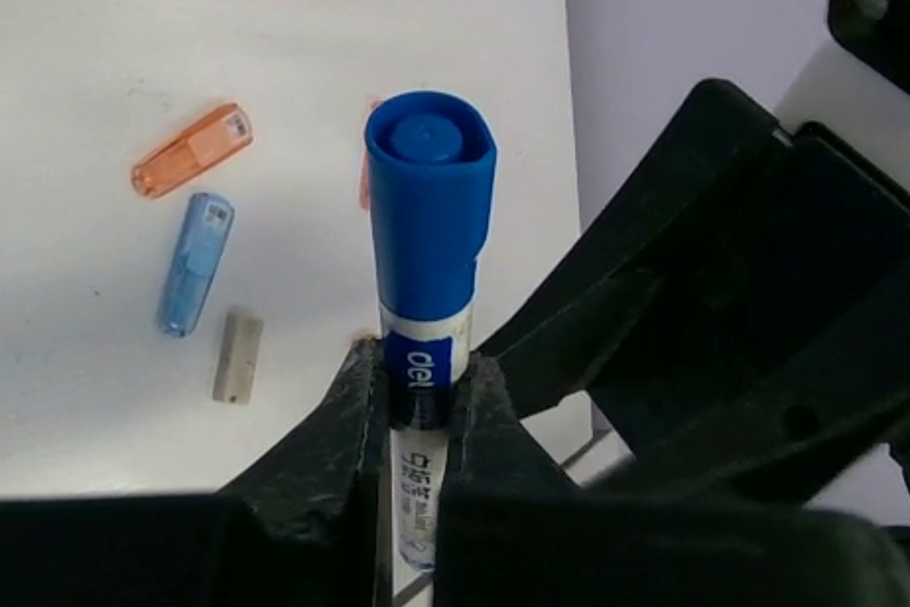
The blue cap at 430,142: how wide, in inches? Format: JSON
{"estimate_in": 0.6}
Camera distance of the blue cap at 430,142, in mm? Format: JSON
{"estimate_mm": 94}
